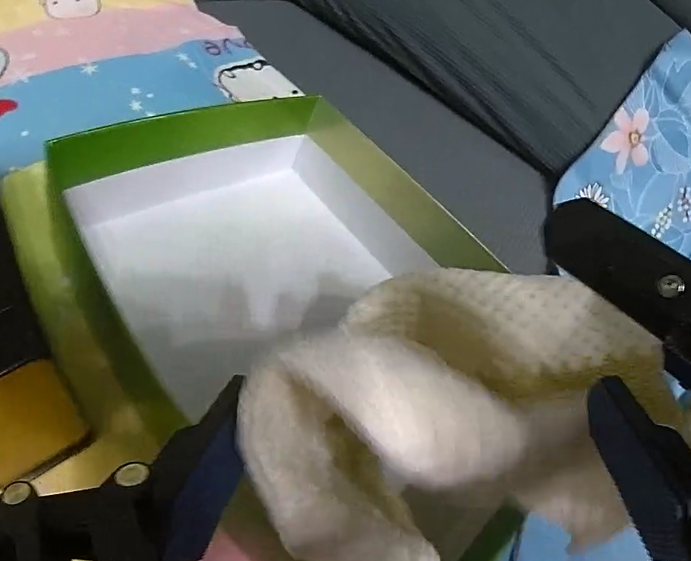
(1) Please compare the surface at <167, 210> and the surface at <45, 307> and say which is nearer to the camera.
Solution: The surface at <45, 307>
(2) Can you tell how far the surface at <607, 422> is from the camera?
Solution: 3.5 inches
(3) Could you tell me how far apart the surface at <608, 135> and the surface at <607, 422> really are?
Solution: 21.3 inches
(4) how far apart the surface at <167, 210> and the surface at <295, 308>
Solution: 4.2 inches
(5) I need to know: is the surface at <295, 308> over 22 inches from the camera? (Y/N)
Solution: N
(6) Find the distance between the surface at <670, 489> and the camera.
Solution: 2.4 inches
